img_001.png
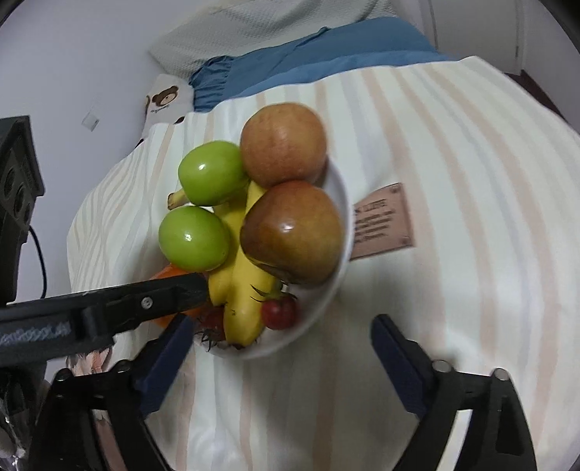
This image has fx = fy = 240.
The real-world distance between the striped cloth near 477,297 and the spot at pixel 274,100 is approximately 27.8 cm.
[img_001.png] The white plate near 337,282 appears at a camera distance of 13.5 cm.
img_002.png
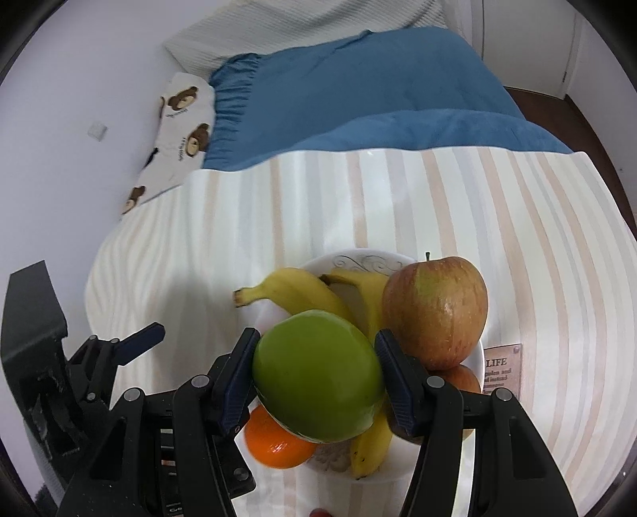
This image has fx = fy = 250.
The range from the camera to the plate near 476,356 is 14.2 cm.
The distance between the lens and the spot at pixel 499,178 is 17.4 cm.
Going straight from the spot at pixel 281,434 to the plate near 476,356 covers 15.1 cm.
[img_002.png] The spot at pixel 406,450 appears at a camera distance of 14.7 cm.
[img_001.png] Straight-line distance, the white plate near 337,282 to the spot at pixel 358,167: 9.6 cm.
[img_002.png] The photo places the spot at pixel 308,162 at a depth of 22.0 cm.
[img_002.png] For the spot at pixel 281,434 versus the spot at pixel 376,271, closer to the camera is the spot at pixel 281,434.
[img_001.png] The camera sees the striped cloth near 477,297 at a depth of 9.8 cm.
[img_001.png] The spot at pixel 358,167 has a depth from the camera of 17.9 cm.
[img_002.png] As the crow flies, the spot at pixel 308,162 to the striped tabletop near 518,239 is 20.4 cm.
